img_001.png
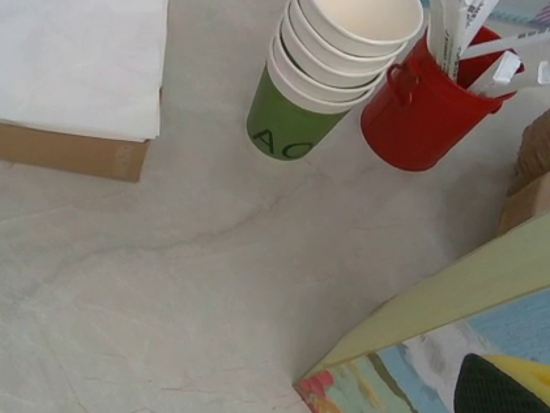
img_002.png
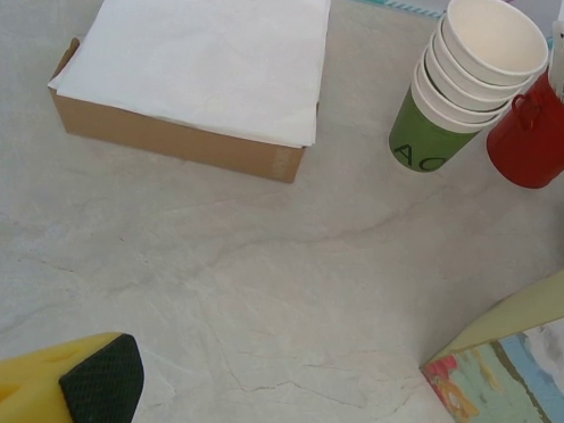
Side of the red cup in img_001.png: right.
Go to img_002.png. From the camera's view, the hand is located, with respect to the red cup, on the left.
